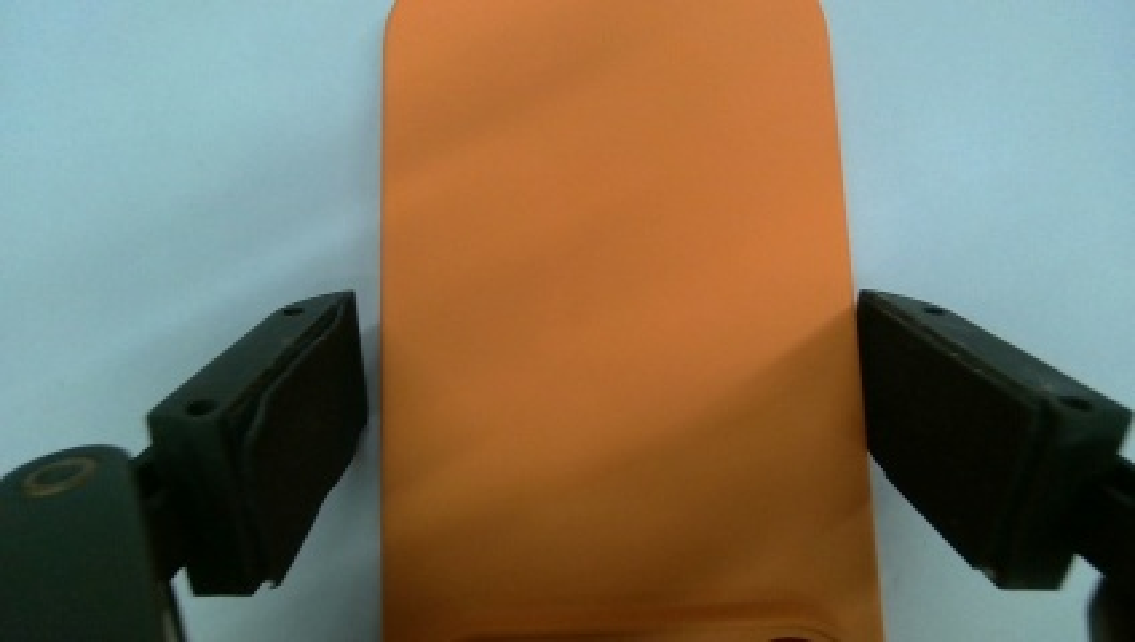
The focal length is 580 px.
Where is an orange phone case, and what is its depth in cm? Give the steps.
Pixel: (627, 496)
Opposite edges: (384, 321), (852, 321)
Apparent size = 852 - 384 = 468 px
Real size ≈ 6.8 cm
Depth = focal length × real size / apparent size = 580 × 6.8 / 468 = 8.4 cm
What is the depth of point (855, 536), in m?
0.082
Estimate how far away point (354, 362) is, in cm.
8.2
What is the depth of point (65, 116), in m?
0.104
